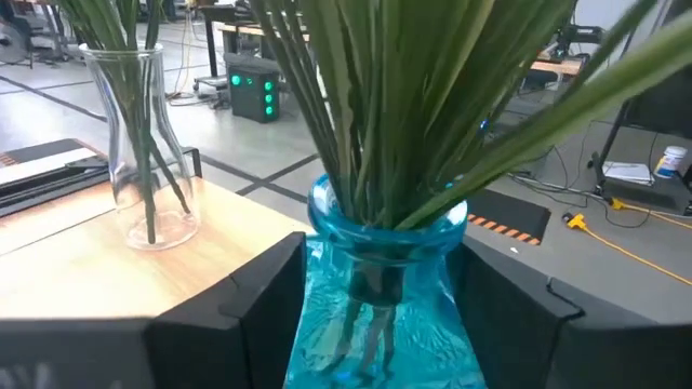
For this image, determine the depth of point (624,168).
approximately 2.602 meters
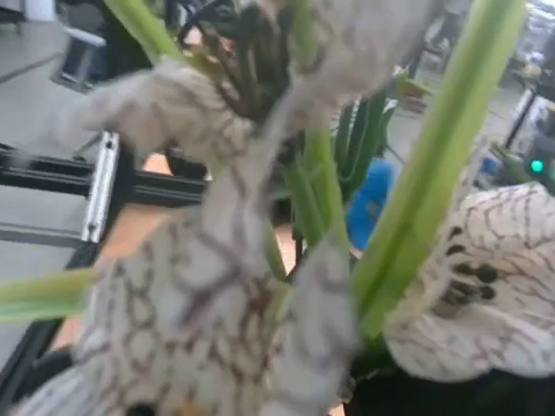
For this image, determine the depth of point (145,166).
approximately 0.668 meters
